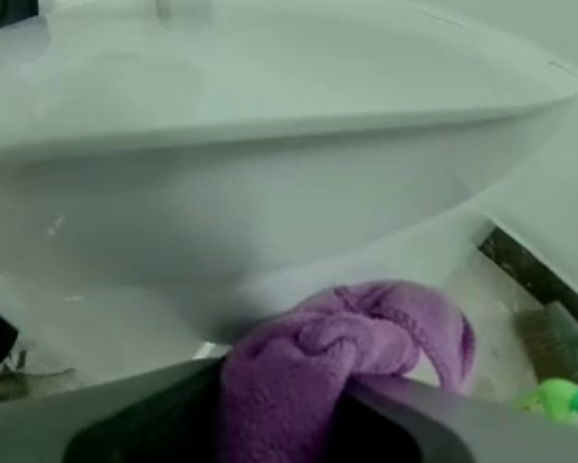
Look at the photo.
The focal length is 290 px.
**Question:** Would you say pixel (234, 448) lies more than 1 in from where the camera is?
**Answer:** Yep

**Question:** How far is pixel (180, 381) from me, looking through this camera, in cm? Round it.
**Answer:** Around 8 cm.

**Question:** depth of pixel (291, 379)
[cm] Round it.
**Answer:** Somewhere near 8 cm.

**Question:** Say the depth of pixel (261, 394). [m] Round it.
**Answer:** 0.08 m, roughly.

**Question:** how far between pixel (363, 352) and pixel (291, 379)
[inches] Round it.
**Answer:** Estimated: 1 in.

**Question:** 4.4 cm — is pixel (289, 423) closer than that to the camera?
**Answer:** Nope

